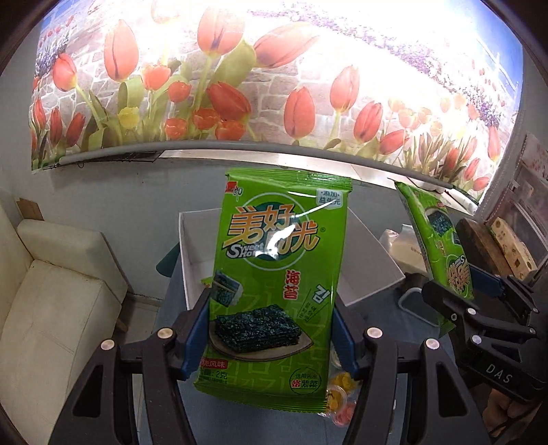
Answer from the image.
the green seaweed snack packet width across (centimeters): 6.3
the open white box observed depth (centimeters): 34.5
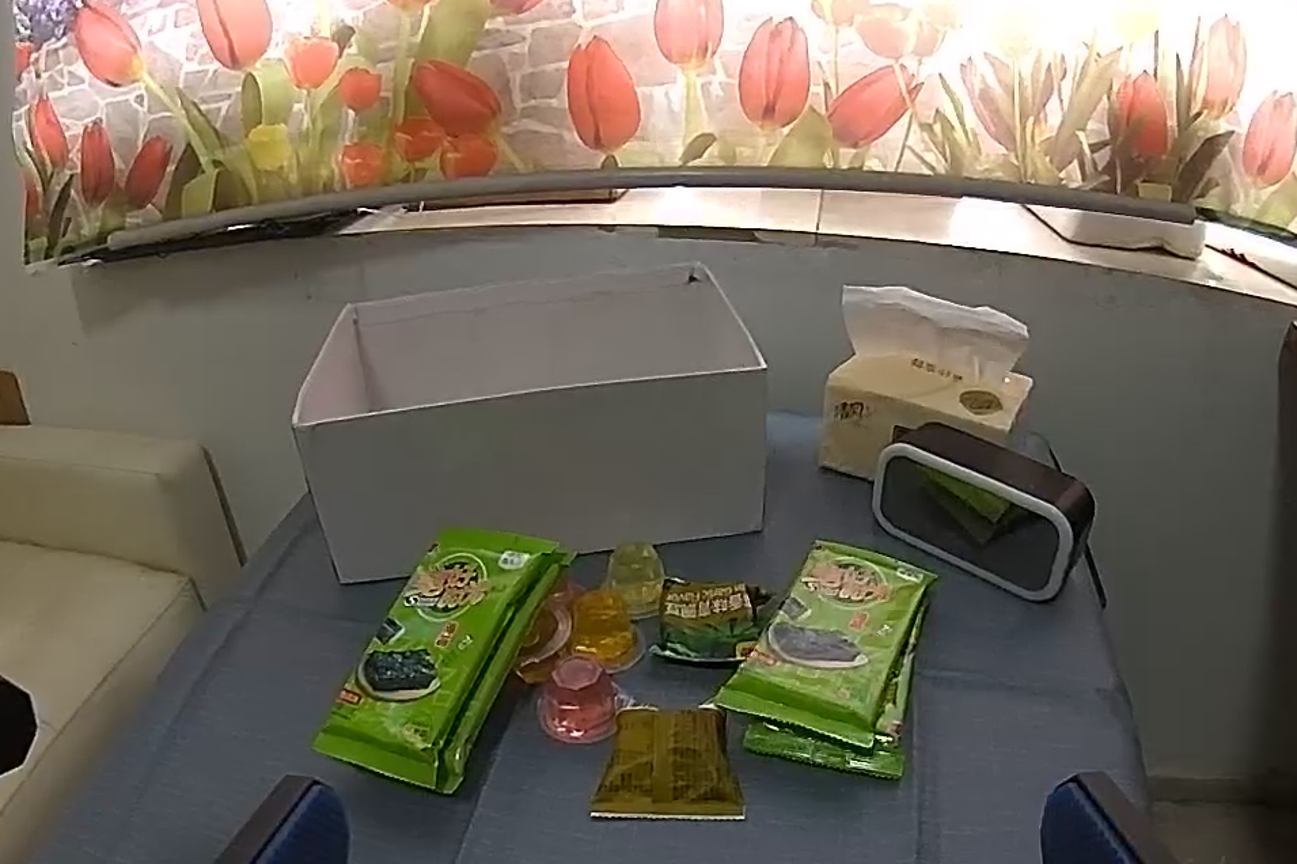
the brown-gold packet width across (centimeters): 5.9
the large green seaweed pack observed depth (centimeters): 40.2
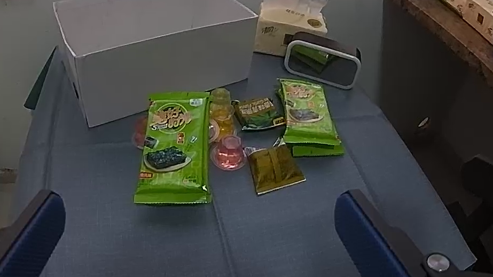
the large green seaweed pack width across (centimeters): 7.8
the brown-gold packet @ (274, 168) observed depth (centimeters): 39.9
